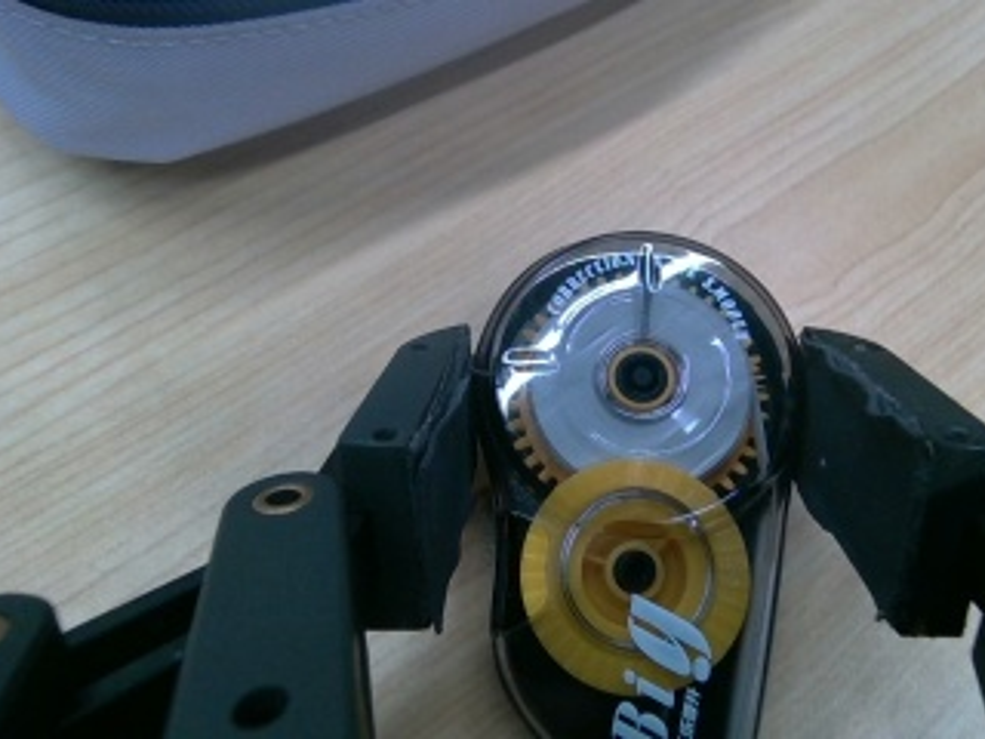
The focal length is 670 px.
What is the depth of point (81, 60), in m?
0.10
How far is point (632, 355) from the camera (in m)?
0.09
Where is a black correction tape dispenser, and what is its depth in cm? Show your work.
Position in the image: (635, 361)
Edges: (494, 484), (789, 484)
Span in the image = 789 − 494 = 295 px
Real span ≈ 3.9 cm
Distance = focal length × real span / span in the image = 670 × 3.9 / 295 = 8.9 cm
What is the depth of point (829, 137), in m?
0.15
